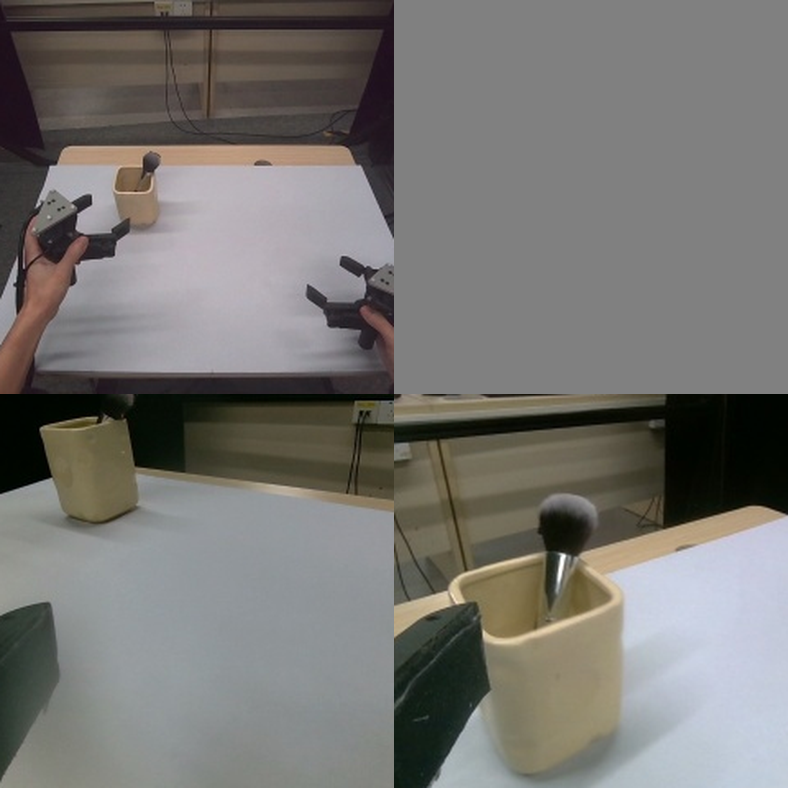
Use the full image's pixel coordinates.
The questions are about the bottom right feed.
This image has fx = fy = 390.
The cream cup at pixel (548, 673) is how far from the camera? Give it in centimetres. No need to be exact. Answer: 20 cm
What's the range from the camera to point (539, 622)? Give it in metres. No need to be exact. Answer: 0.25 m
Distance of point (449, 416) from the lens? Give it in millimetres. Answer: 988 mm
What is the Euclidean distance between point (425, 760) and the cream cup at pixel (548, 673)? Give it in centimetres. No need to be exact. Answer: 13 cm
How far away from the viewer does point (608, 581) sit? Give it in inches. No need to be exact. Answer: 9 in
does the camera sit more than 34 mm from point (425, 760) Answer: yes
